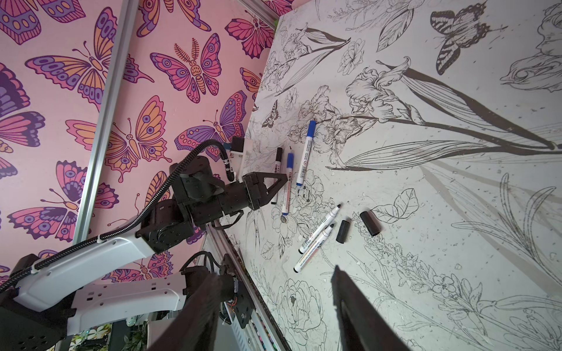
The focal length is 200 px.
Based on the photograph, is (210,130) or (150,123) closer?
(150,123)

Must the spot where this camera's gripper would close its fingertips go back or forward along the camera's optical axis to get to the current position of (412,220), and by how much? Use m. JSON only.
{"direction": "forward", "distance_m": 0.170}

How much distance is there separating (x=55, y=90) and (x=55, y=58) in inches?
2.80

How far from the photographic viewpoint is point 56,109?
504mm

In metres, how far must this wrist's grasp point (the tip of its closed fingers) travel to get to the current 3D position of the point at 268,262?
0.42

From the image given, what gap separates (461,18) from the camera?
0.26 m

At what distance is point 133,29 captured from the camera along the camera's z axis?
53.2cm

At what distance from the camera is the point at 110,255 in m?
0.32

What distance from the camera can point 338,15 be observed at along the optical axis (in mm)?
440

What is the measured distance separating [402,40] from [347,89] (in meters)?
0.11

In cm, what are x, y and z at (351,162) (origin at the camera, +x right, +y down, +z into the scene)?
(13.5, -1.4, 35.1)

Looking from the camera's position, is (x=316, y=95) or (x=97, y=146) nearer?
(x=316, y=95)

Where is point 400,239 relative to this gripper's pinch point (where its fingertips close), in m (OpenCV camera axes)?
(0.172, 0.038, 0.177)

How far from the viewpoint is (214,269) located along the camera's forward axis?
654mm

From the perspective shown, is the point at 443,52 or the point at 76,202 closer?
the point at 443,52

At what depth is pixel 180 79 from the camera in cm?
62.1

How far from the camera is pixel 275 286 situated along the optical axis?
445 millimetres

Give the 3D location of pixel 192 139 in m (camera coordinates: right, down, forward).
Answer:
(-0.290, -0.100, 0.690)

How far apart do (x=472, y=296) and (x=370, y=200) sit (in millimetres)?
144

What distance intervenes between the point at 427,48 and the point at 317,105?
8.01 inches

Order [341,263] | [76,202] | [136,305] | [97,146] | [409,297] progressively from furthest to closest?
[76,202] → [97,146] → [136,305] → [341,263] → [409,297]

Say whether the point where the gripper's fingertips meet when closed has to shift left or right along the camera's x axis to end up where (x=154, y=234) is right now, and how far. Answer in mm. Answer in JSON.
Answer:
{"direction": "left", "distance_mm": 204}

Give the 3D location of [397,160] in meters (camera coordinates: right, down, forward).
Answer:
(0.181, -0.014, 0.293)

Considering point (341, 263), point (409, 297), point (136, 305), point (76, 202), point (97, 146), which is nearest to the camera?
point (409, 297)

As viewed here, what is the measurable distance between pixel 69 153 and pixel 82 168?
0.157 ft

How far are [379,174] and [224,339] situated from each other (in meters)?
0.57

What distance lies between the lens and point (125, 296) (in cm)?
39.0
